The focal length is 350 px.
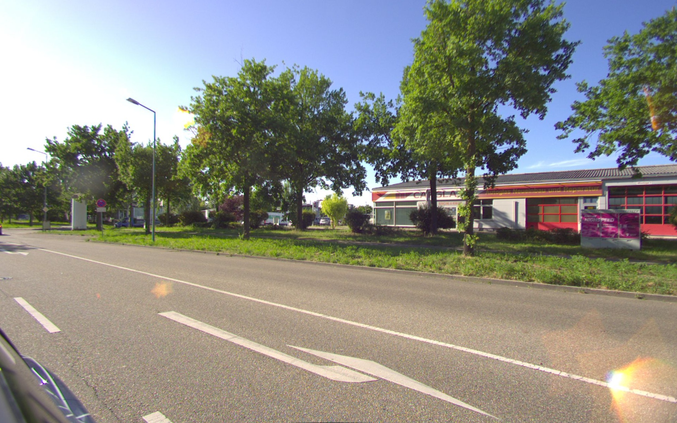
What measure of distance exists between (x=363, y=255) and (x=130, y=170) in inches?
785

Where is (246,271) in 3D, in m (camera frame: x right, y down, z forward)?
(-2.67, 1.84, 10.89)

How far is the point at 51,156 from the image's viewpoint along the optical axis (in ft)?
110

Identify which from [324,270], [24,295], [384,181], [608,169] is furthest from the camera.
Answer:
[608,169]

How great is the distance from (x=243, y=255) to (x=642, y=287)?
13264 millimetres

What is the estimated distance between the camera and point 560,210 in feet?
88.5

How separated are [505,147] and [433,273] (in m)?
11.8

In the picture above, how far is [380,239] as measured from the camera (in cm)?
2200

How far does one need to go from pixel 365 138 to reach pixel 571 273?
67.1 ft

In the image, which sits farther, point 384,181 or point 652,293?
point 384,181

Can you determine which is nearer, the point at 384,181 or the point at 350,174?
the point at 384,181

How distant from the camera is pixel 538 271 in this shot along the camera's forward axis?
9094 millimetres

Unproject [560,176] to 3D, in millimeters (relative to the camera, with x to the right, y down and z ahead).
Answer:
(18375, -2650, 28418)

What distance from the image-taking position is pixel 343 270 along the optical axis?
1149 centimetres

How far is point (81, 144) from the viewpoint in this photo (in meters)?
32.0

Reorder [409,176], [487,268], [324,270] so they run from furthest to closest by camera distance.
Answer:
[409,176], [324,270], [487,268]

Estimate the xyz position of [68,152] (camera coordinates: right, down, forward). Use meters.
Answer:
(-23.22, -4.89, 30.83)

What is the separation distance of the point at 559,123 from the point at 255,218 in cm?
2542

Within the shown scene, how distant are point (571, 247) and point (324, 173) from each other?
643 inches

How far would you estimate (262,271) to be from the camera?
36.5ft

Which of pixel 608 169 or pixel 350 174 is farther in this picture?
pixel 608 169

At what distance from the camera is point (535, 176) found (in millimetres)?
31341

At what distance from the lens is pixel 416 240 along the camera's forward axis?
67.4 ft
